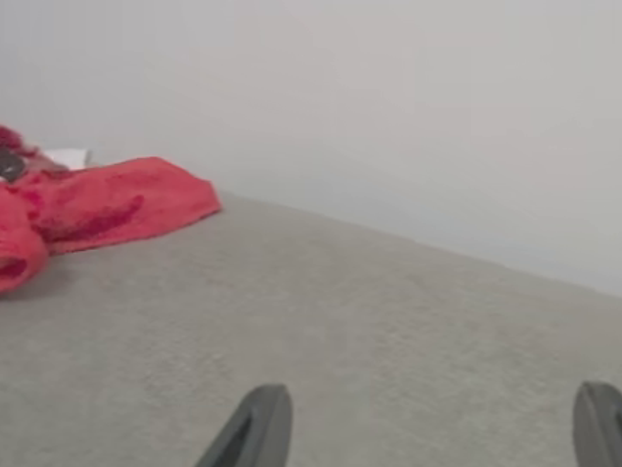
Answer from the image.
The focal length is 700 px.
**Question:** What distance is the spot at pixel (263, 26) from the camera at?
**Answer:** 62.4 centimeters.

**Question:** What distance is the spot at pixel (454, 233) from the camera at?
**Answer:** 58.0 centimeters.

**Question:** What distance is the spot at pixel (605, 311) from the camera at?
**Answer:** 34.4 centimeters.

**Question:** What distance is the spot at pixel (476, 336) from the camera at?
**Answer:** 32.2 centimeters.

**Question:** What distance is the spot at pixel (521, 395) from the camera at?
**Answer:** 28.0 centimeters.

